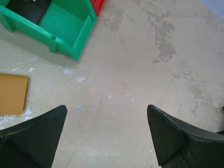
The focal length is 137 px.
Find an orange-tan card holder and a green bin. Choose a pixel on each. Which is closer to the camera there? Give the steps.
Orange-tan card holder: at (12, 94), depth ≈ 25.8 cm
Green bin: at (63, 28), depth ≈ 32.2 cm
Depths: 25.8 < 32.2
Closer: orange-tan card holder
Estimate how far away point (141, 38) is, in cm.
41.8
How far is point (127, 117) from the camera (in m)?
0.380
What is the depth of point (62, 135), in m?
0.307
